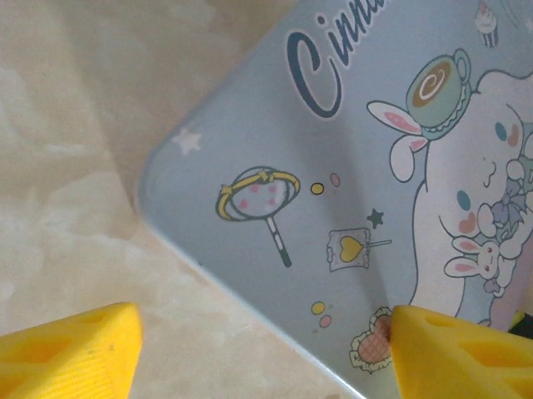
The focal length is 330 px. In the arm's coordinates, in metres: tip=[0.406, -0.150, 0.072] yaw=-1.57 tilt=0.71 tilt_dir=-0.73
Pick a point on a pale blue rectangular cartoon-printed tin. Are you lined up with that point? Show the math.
Pale blue rectangular cartoon-printed tin: at (348, 183)
Where the gripper would land if lowered vertically: (269, 320)
Error right in the picture ≈ 0.011 m
Error up in the picture ≈ 0.038 m
Picture right, in the arm's axes = (cos(yaw), sin(yaw)) = (cos(-1.57), sin(-1.57)) = (0.001, -1.000)
Picture up, in the arm's axes = (-sin(yaw), cos(yaw)) = (1.000, 0.001)
Move = error right · picture right + error up · picture up = 0.011 · (0.001, -1.000) + 0.038 · (1.000, 0.001) = (0.038, -0.011) m
New position = tip + move = (0.406, -0.150) + (0.038, -0.011) = (0.444, -0.161) m
Length of the move = √(0.038² + (-0.011)²) = 0.040 m
Lined up (within 0.02 m)? 0.040 ≥ 0.02, so no
